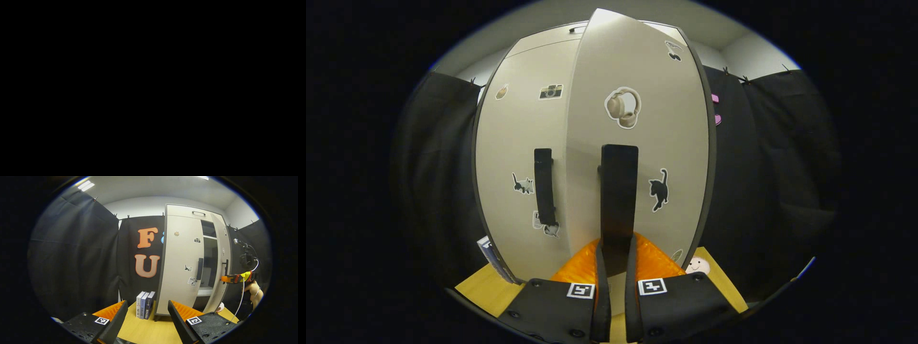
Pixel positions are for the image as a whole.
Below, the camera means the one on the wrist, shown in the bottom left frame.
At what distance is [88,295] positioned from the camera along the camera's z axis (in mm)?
559

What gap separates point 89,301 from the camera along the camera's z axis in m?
0.560

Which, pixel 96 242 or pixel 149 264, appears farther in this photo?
pixel 149 264

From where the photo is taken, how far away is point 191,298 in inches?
17.18

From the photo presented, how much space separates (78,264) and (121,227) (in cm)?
88.4

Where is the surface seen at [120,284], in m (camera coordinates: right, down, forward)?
(-0.415, 0.411, 1.083)

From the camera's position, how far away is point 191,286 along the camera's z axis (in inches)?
17.43

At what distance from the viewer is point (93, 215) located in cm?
56.4

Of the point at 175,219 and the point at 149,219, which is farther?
the point at 149,219

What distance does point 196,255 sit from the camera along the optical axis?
0.449 metres

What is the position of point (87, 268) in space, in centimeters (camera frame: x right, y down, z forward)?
(-57.2, 8.9, 59.5)

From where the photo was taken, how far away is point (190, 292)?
17.38 inches

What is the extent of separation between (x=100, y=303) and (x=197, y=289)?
3.303 ft

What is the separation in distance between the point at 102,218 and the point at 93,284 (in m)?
0.833

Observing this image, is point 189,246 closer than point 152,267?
Yes

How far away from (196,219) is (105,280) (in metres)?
1.159

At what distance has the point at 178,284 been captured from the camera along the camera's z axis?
460 mm

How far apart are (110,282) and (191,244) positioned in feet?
3.383

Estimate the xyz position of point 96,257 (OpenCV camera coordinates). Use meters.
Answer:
(-0.544, -0.034, 0.717)

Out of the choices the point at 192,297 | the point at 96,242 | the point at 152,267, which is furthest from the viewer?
the point at 152,267

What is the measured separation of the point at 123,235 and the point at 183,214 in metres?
0.880

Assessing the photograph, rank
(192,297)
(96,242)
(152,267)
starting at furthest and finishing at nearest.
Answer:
(152,267) → (96,242) → (192,297)

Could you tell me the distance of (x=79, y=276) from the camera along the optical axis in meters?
0.495
